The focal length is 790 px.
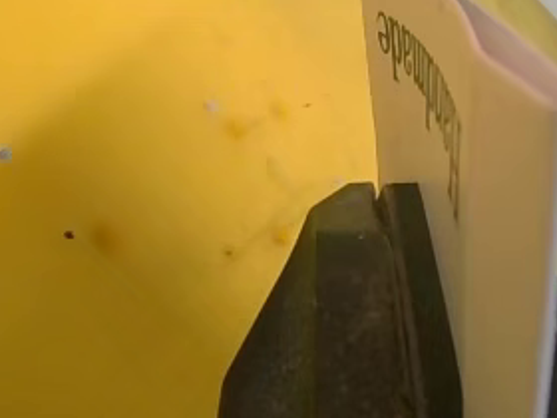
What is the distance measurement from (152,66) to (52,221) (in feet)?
0.14

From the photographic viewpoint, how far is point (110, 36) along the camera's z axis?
142mm

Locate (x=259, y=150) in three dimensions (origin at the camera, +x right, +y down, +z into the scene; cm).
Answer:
(-0.4, -1.2, 15.9)

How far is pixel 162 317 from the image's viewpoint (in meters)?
0.12

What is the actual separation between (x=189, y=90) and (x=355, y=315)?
3.67 inches

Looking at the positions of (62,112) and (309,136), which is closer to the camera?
(62,112)

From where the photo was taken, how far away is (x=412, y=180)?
8.3 cm

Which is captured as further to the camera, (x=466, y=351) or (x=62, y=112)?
(x=62, y=112)

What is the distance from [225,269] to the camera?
0.14 m

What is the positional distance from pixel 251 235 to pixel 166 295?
26 mm

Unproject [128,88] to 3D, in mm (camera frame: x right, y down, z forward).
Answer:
(-26, -21, 139)

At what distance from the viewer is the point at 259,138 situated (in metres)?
0.16

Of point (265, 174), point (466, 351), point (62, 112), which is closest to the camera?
point (466, 351)

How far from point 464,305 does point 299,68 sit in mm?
131

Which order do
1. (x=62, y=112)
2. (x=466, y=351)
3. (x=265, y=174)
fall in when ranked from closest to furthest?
(x=466, y=351) → (x=62, y=112) → (x=265, y=174)

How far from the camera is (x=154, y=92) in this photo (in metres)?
0.14

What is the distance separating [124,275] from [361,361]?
0.06m

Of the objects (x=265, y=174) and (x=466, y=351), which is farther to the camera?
(x=265, y=174)

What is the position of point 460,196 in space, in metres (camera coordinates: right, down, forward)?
(0.015, -0.001, 0.062)

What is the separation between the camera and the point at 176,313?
4.86 inches

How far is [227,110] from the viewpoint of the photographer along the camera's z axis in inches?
6.21

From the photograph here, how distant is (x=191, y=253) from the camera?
0.432ft
